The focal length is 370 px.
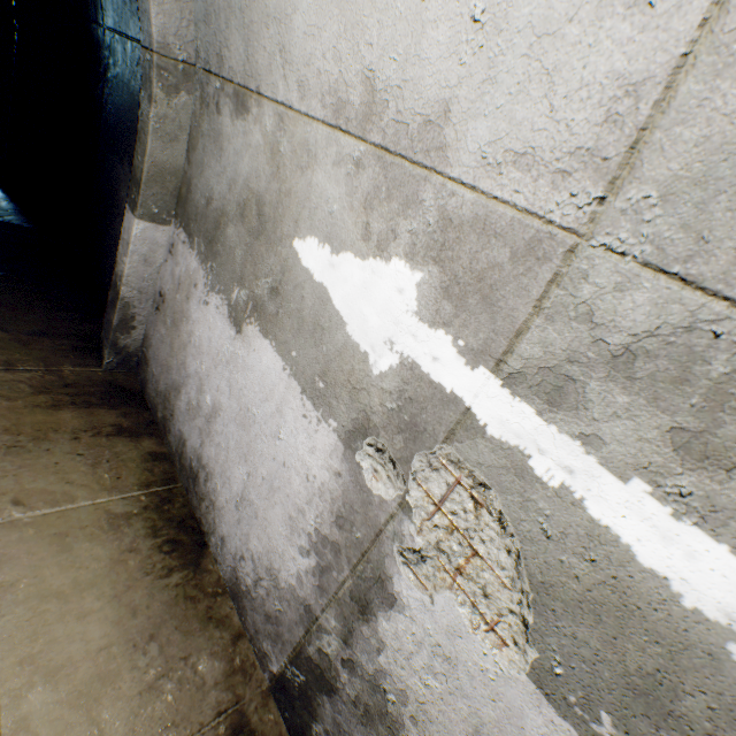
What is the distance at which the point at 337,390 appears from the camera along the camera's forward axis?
1.46m

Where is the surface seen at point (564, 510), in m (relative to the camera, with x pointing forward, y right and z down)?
(0.91, 0.48, 0.35)

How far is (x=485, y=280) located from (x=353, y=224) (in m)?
0.59

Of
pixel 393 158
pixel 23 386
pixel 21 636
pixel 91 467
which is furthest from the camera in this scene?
pixel 23 386

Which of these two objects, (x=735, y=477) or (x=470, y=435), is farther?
(x=470, y=435)

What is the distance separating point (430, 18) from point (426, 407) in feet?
3.52

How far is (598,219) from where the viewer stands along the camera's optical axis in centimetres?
79

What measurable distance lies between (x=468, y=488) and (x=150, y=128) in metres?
2.67

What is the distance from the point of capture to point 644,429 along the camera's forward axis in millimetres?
782

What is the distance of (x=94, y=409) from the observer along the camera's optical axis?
2588 mm

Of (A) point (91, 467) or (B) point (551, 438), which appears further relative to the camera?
(A) point (91, 467)

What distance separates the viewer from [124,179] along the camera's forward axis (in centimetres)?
335

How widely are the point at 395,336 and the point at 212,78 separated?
1.94 metres

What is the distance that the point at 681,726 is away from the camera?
0.76m

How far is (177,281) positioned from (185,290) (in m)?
0.16

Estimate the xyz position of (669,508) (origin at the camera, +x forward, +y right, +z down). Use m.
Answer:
(0.76, 0.62, 0.29)

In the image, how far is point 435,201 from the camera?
109 cm

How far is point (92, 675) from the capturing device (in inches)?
59.2

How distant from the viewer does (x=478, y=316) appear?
40.6 inches

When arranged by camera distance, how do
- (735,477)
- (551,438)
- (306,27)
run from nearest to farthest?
1. (735,477)
2. (551,438)
3. (306,27)

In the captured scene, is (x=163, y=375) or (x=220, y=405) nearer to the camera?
(x=220, y=405)

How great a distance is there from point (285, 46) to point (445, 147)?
0.98 m

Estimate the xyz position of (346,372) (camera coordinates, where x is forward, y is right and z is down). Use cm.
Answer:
(142, -8, 2)
